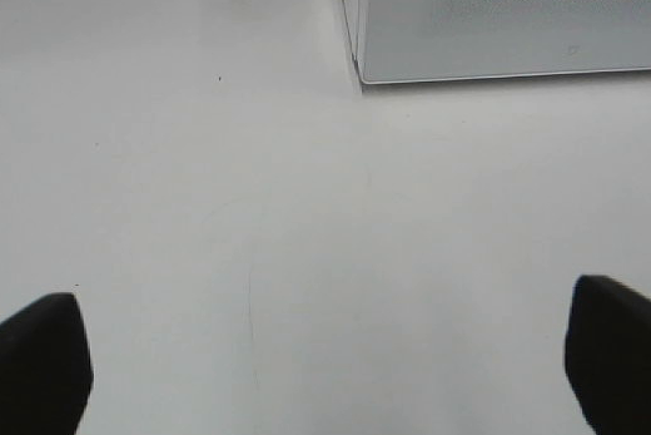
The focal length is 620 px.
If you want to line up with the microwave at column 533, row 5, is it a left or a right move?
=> right
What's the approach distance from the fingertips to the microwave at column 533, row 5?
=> 38.8cm
